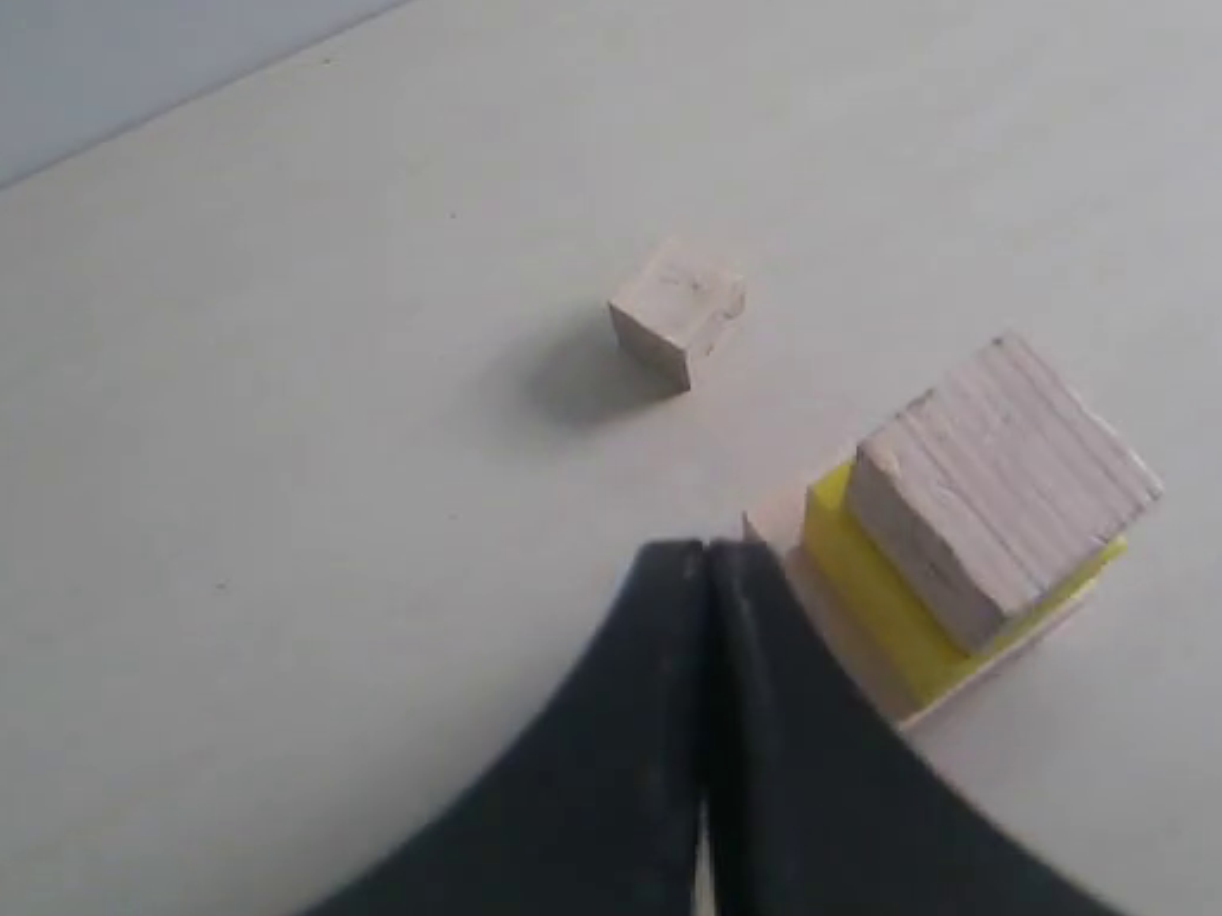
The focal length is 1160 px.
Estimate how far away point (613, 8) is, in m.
0.581
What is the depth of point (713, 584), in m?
0.104
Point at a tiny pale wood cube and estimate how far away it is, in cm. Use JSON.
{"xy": [679, 304], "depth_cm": 45.9}
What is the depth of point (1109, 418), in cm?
47.1
